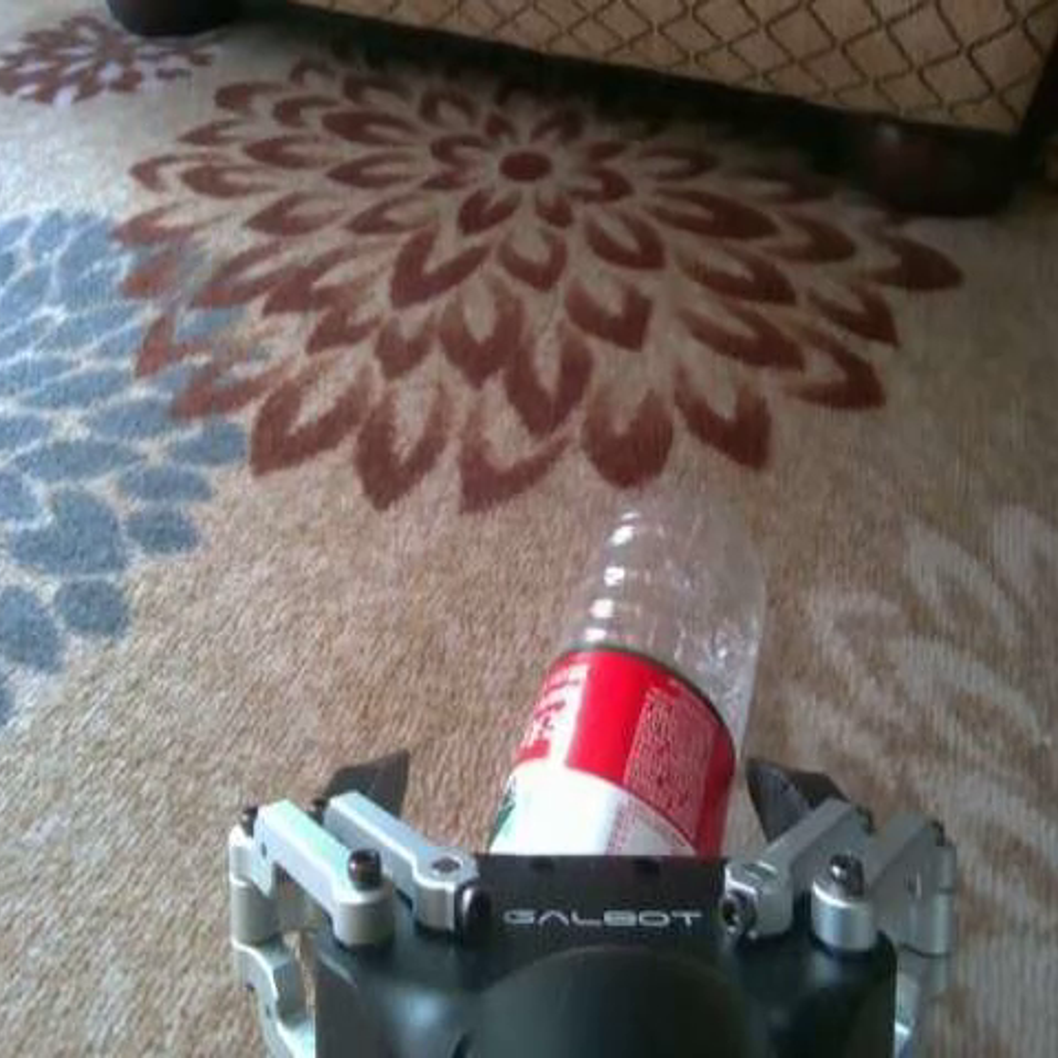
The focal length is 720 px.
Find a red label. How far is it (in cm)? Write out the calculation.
Position in the image: (618, 717)
Edges: (622, 787), (675, 676)
Span in the image = sqrt((675 - 622)**2 + (787 - 676)**2) = 123 px
True span ~ 3.2 cm
Distance = focal length * true span / span in the image = 720 * 3.2 / 123 = 18.7 cm
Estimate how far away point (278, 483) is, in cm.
34.2
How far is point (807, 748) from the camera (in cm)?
26.1
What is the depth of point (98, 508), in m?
0.335
